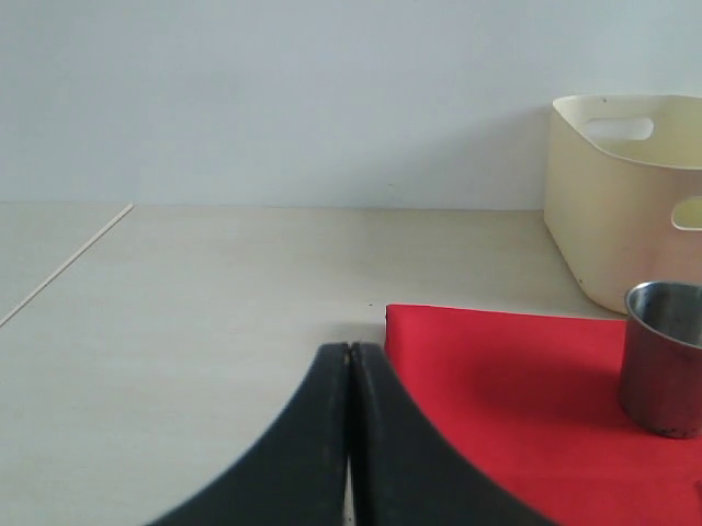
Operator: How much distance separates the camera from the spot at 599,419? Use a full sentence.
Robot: In this image, the depth of the spot at 599,419 is roughly 368 millimeters.
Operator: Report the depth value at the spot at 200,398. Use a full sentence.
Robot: The spot at 200,398 appears at a camera distance of 406 millimeters.
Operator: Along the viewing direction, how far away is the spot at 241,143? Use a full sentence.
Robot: The photo places the spot at 241,143 at a depth of 685 millimeters.
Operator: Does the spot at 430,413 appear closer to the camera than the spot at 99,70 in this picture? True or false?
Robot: true
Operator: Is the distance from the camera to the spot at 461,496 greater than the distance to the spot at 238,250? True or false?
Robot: false
